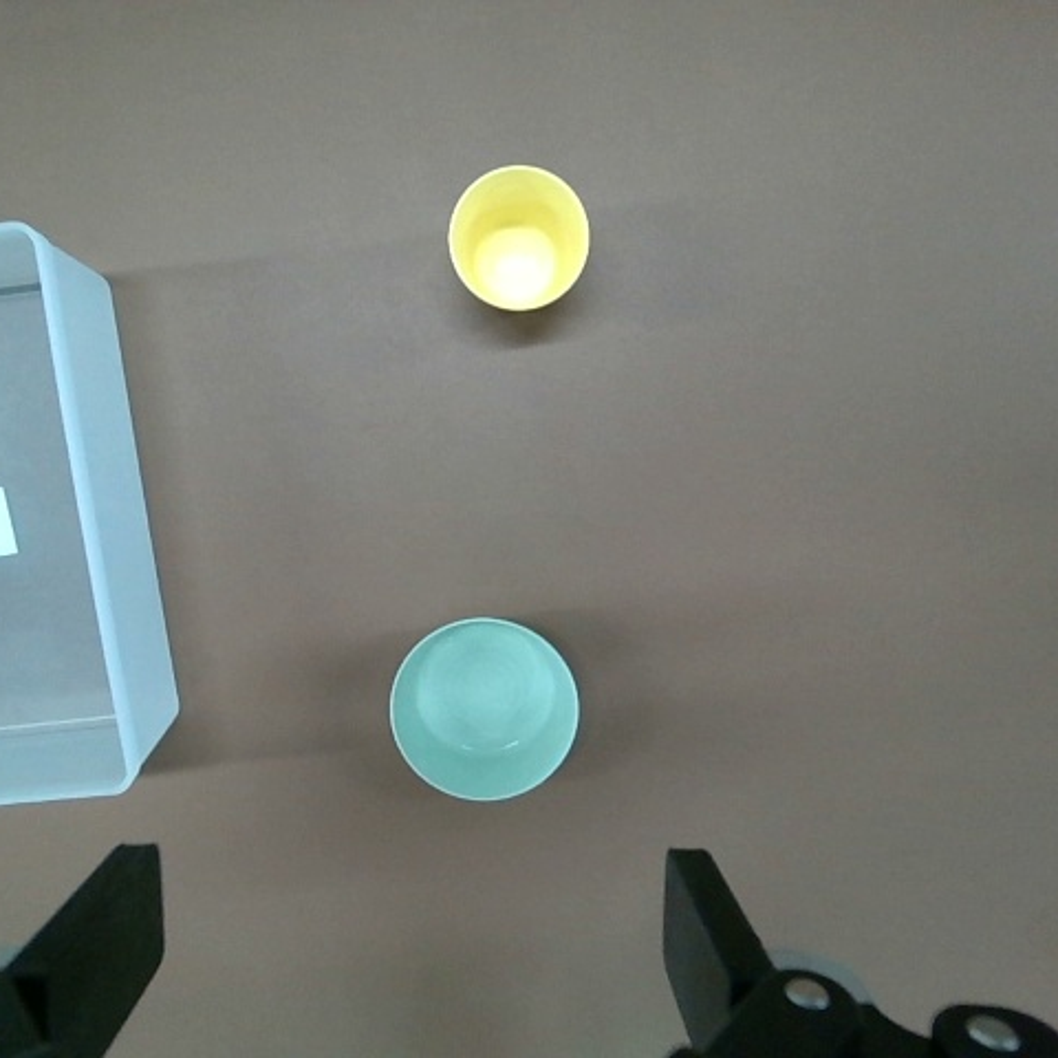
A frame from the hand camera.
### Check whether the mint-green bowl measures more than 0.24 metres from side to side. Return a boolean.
False

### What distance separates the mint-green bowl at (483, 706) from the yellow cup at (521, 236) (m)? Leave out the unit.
0.31

